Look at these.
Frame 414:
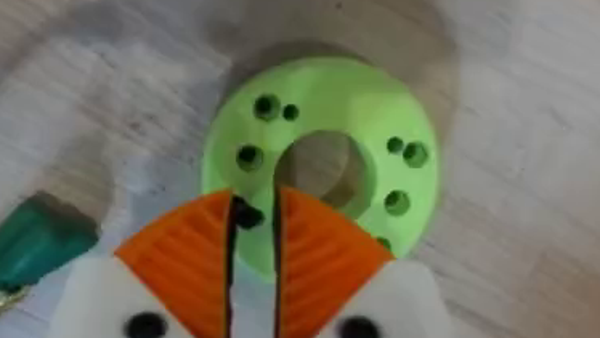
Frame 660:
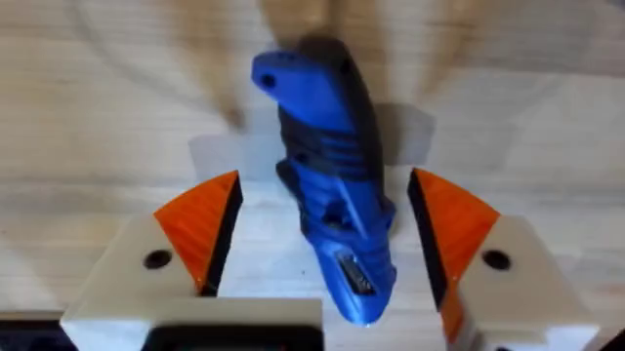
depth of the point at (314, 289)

30.1 centimeters.

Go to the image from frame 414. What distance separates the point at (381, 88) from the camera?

21.8 centimeters.

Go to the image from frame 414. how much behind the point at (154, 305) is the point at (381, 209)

8.4 centimeters.

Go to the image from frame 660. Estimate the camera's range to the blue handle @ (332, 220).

19.9 centimeters.

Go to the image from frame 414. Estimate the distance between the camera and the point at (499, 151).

25.5 centimeters.

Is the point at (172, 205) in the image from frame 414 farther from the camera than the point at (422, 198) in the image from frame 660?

Yes.

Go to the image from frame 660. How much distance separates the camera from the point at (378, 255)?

21.5 centimeters.

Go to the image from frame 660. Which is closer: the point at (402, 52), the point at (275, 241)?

The point at (402, 52).

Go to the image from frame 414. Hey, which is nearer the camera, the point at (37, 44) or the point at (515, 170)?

The point at (37, 44).

